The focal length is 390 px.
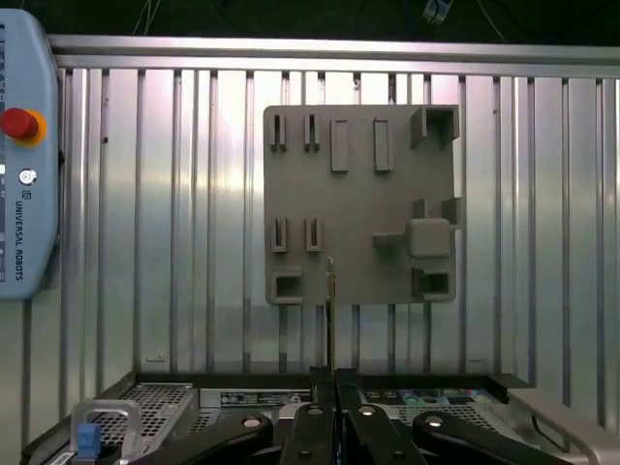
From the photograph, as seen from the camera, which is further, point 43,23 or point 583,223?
point 43,23

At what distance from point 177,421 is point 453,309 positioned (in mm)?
301

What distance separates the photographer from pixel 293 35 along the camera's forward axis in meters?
1.27

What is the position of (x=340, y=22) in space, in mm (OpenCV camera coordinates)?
(107, -719, 1271)

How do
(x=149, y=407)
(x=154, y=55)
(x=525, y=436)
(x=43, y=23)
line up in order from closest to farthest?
(x=525, y=436) < (x=149, y=407) < (x=154, y=55) < (x=43, y=23)

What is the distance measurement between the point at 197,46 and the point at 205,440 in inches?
16.92

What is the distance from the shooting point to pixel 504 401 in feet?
1.21

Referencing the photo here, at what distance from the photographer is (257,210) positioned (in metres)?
0.42

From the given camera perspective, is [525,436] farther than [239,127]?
No

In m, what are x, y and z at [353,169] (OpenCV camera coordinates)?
(0.048, -0.075, 0.417)

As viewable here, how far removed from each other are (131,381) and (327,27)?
1243 mm

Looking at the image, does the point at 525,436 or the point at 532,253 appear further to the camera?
the point at 532,253

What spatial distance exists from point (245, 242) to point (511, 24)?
4.491 ft

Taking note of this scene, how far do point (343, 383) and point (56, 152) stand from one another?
39.4 centimetres

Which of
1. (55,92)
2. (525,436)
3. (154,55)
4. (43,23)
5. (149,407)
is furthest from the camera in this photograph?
(43,23)

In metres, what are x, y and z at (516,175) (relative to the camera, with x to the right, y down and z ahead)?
(0.236, -0.071, 0.431)

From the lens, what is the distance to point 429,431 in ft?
0.35

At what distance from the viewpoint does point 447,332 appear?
42.3 centimetres

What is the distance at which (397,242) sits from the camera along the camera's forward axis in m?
0.34

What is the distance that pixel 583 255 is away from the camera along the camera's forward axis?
1.413 feet

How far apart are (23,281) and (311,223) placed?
29.6 cm

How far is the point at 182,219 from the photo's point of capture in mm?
419

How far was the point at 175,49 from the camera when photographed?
0.42m
